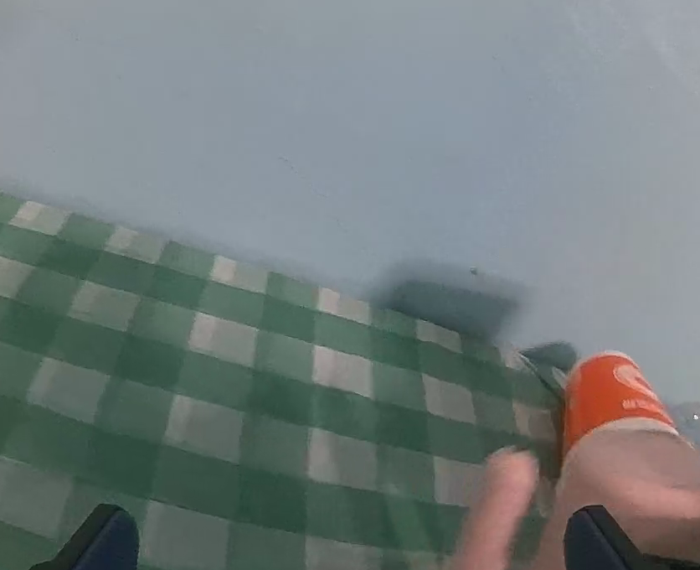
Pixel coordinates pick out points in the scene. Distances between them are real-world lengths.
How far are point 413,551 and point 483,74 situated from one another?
251mm

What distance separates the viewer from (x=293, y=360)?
0.939ft

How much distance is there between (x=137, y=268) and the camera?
293 mm

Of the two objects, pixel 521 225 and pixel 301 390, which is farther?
pixel 521 225

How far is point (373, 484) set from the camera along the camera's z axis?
0.242 metres

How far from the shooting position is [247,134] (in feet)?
0.947

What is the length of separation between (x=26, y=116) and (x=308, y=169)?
19.0 cm

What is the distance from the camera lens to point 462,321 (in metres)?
0.369

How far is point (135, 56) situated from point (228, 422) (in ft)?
0.689

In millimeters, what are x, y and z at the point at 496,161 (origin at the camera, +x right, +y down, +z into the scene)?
(86, -75, 293)

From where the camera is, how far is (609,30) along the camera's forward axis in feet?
0.776

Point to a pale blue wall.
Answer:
(352, 44)

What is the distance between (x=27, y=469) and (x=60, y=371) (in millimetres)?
56

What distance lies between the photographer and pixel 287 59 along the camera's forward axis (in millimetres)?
262

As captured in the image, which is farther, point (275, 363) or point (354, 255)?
point (354, 255)

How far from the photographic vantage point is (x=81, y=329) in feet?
0.798

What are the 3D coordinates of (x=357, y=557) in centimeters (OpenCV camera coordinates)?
(0.4, 12.1, 20.8)

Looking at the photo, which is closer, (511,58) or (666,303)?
(511,58)
